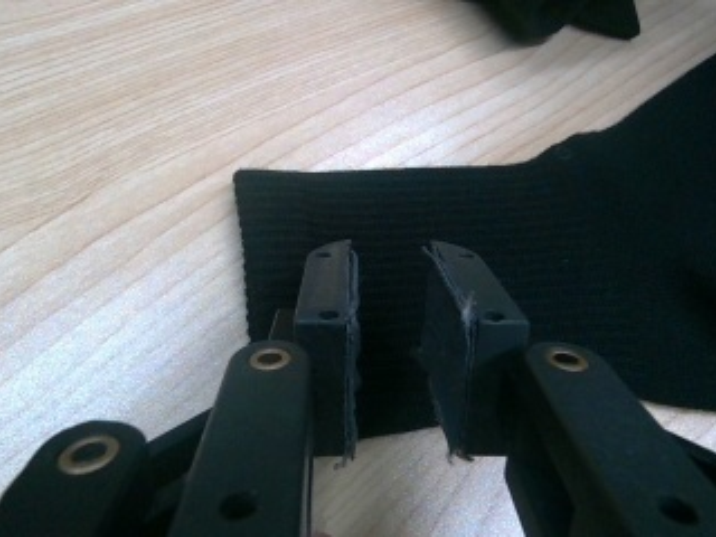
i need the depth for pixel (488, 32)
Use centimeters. I'd say 19.1 centimeters.
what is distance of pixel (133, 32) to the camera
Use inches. It's 6.6 inches away.
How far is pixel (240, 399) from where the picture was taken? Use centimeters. Maybe 6.3 centimeters.
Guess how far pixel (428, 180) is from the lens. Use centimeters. The camera is 15.0 centimeters from pixel (428, 180).
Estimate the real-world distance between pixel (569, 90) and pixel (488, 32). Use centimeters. I get 3.9 centimeters.
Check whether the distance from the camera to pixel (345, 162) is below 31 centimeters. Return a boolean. true
